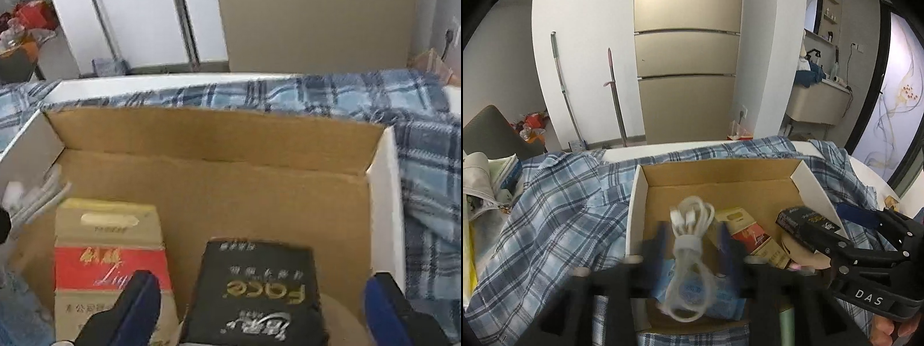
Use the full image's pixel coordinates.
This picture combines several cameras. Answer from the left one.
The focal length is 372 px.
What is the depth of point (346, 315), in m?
0.148
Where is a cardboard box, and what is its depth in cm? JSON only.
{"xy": [384, 200], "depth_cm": 17.4}
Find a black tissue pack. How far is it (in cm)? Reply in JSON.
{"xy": [255, 315], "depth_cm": 11.8}
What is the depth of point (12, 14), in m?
2.194
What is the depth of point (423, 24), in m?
1.343
